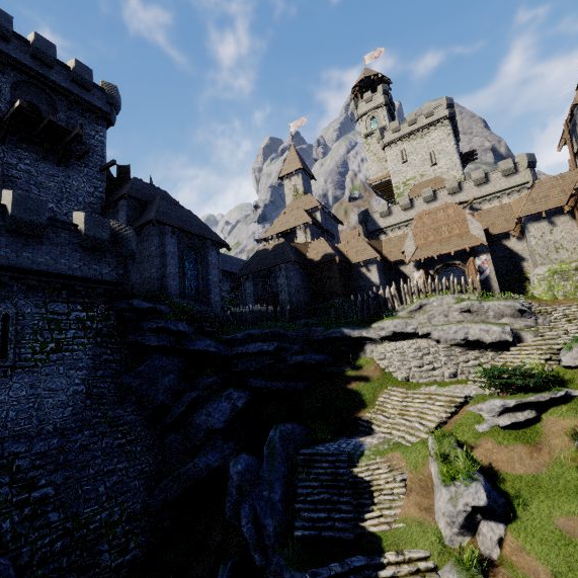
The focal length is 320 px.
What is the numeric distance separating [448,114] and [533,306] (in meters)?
38.4

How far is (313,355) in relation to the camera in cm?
2172

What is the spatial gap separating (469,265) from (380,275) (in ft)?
25.4

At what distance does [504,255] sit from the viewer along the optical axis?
28.6 metres

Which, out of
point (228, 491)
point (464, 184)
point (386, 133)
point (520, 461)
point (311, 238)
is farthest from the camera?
point (386, 133)

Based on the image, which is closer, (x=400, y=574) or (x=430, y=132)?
(x=400, y=574)

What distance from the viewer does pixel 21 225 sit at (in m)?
14.2

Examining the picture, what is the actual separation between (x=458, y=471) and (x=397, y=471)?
259 cm

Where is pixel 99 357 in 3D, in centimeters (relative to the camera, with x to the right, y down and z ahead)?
(-969, 353, 1647)

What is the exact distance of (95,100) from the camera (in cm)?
2553

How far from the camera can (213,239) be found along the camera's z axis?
984 inches

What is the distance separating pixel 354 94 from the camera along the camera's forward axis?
2497 inches

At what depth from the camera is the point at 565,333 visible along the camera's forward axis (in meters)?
17.8

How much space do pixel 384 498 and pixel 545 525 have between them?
4.93 meters

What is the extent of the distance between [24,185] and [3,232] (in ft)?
28.9

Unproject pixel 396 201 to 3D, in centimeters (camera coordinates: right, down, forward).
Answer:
(1716, -1391, 5204)

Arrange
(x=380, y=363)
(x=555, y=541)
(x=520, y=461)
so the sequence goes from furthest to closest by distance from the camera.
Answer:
(x=380, y=363)
(x=520, y=461)
(x=555, y=541)

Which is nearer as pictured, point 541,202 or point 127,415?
point 127,415

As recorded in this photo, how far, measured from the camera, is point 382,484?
13.2 m

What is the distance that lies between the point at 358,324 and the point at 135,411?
15.0 m

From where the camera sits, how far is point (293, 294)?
29082 millimetres

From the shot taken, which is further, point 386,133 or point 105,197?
point 386,133

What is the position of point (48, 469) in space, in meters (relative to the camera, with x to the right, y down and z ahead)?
(-10.03, 7.50, 13.34)
